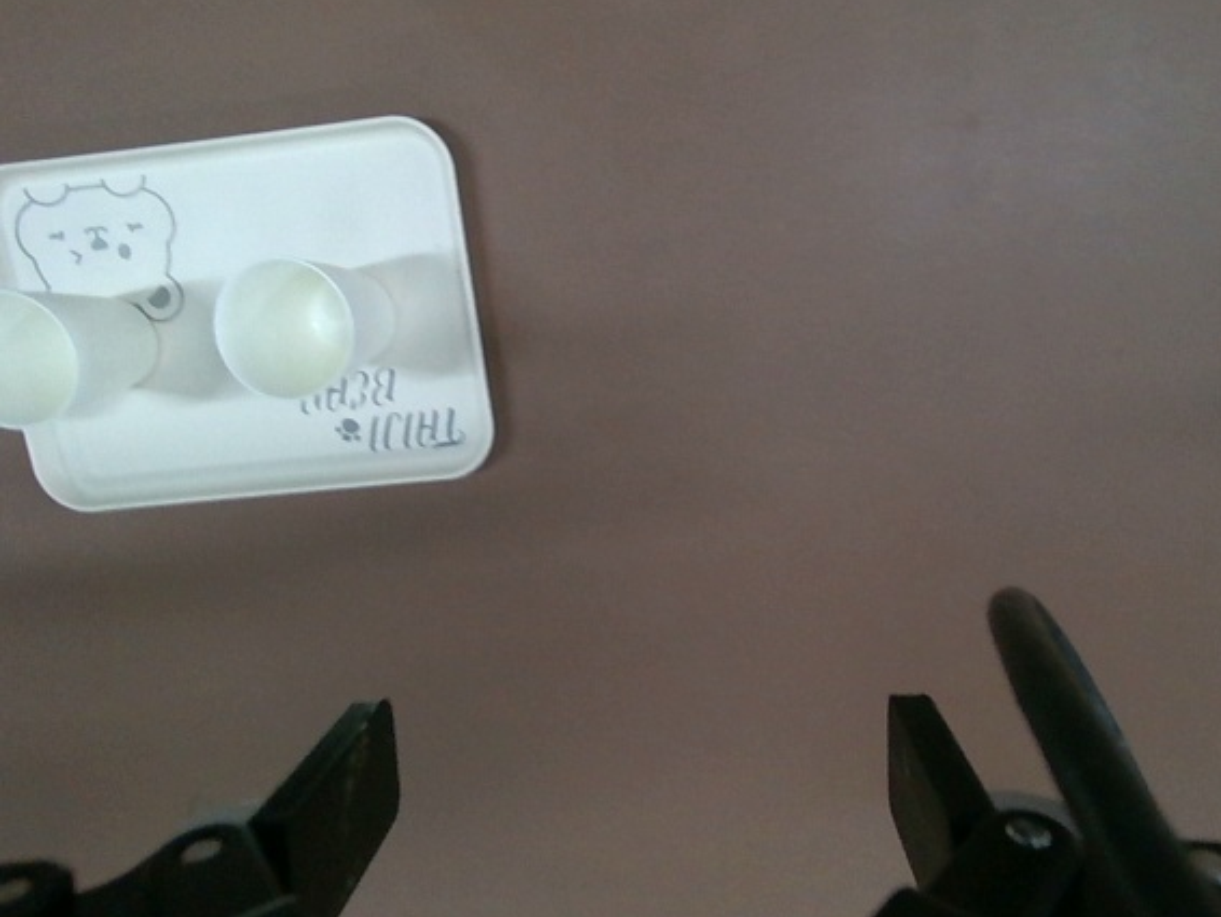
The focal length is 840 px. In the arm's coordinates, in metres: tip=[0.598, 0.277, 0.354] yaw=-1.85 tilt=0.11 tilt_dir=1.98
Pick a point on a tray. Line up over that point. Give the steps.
Tray: pixel (413, 184)
Spot straight below the gripper: (719, 394)
Error right in the image ≈ -0.185 m
Error up in the image ≈ 0.130 m
Image right, in the arm's axes = (cos(yaw), sin(yaw)) = (cos(-1.85), sin(-1.85)) = (-0.276, -0.961)
Image up, in the arm's axes = (-sin(yaw), cos(yaw)) = (0.961, -0.276)
Move = error right × image right + error up × image up = -0.185 × (-0.276, -0.961) + 0.130 × (0.961, -0.276) = (0.176, 0.142) m
Goal = tip + move = (0.598, 0.277) + (0.176, 0.142) = (0.774, 0.419) m
Length of the move = √(0.176² + 0.142²) = 0.226 m
Lined up before the move (within 0.02 m)? 0.226 ≥ 0.02, so no
